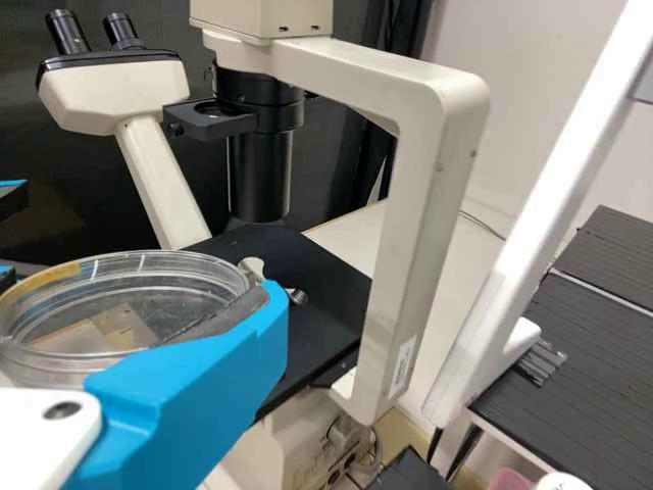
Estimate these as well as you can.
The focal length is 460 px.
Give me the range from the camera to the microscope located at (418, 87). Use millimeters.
About 198 mm
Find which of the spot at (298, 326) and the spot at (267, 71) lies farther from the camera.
The spot at (298, 326)
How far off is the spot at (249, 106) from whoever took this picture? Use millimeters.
About 287 mm
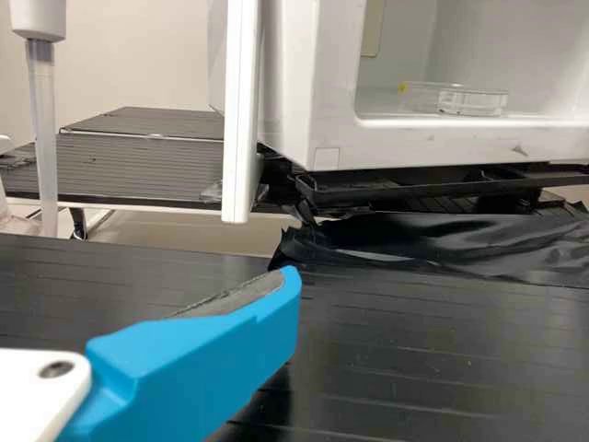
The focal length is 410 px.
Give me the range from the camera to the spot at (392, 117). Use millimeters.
About 308 mm
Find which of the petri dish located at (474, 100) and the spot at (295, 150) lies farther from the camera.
The petri dish located at (474, 100)
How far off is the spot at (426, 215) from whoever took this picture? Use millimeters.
About 341 mm
